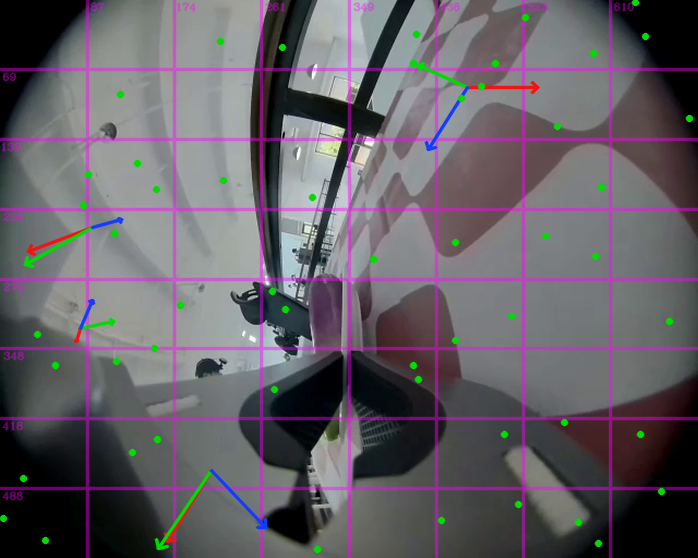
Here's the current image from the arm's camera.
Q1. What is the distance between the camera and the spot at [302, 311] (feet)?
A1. 2.6 feet

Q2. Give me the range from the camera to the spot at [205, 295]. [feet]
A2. 10.2 feet

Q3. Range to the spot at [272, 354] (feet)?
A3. 14.3 feet

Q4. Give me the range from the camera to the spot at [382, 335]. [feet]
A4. 0.5 feet

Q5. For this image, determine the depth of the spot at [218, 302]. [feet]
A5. 11.1 feet

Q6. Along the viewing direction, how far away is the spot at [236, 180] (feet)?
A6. 11.3 feet

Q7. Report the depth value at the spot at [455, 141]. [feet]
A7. 0.3 feet

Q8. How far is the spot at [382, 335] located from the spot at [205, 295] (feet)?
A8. 14.8 feet

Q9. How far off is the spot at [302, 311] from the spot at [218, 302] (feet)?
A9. 13.1 feet

